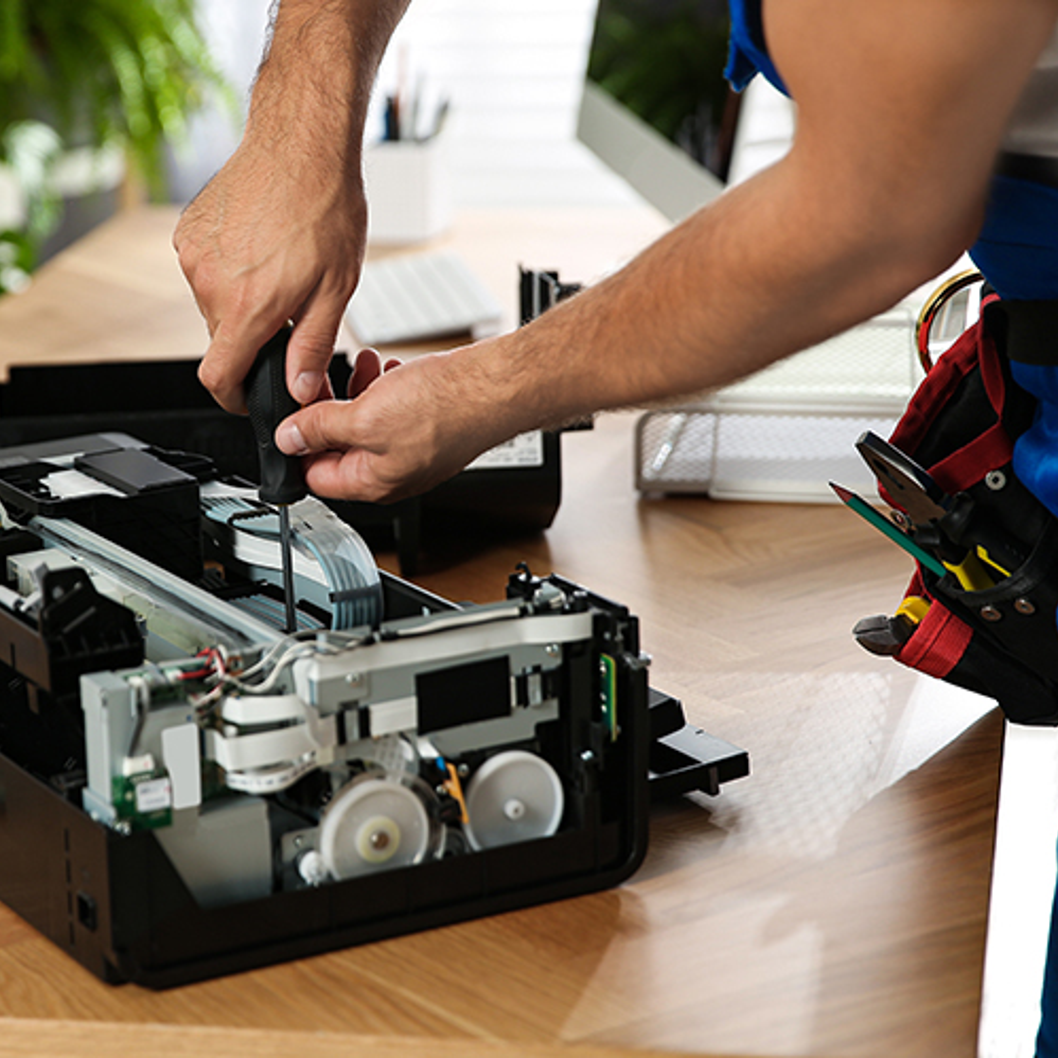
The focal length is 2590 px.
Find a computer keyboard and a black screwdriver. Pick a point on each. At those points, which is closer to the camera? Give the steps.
Computer keyboard: pixel (418, 300), depth ≈ 231.6 cm
Black screwdriver: pixel (270, 456), depth ≈ 128.2 cm
Depths: 128.2 < 231.6
Closer to the camera: black screwdriver
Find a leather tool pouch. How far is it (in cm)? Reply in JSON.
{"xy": [993, 522], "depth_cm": 131.5}
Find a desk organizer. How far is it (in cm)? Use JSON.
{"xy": [785, 422], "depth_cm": 187.9}
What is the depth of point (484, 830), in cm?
117.0
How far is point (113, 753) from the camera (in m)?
1.101
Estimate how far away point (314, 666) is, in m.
1.112
